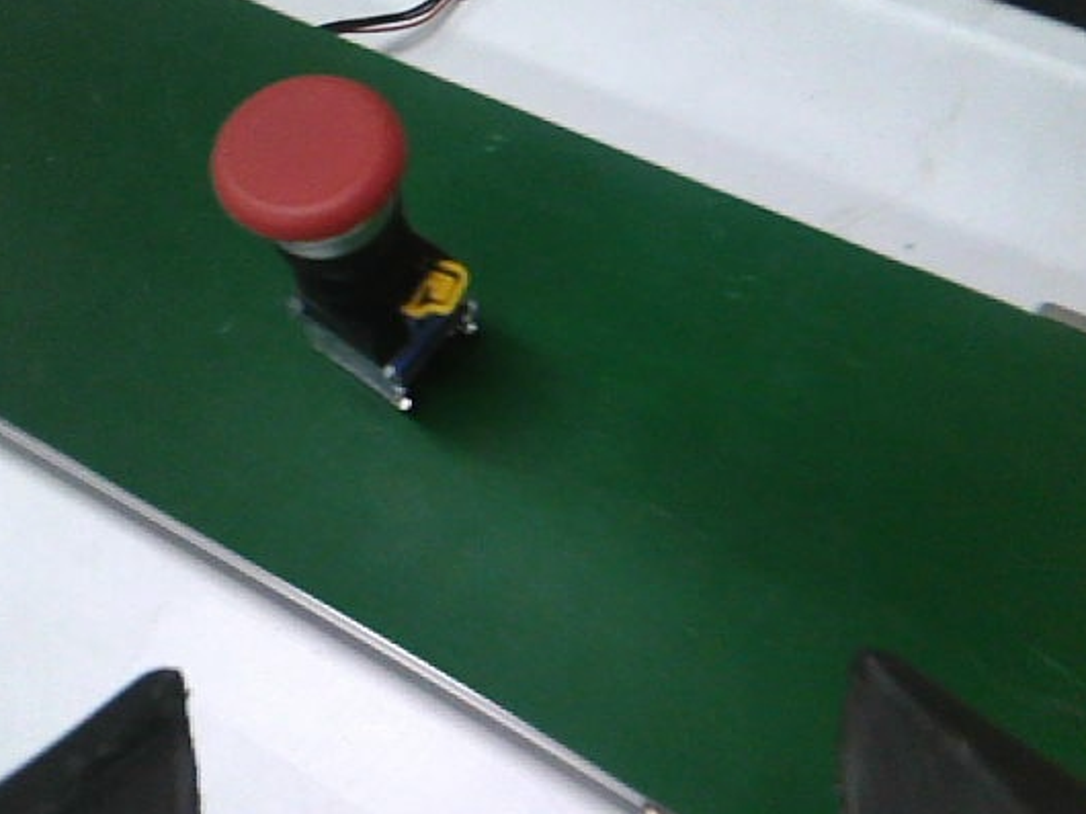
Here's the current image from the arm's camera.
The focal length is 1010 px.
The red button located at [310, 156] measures 34 mm across.
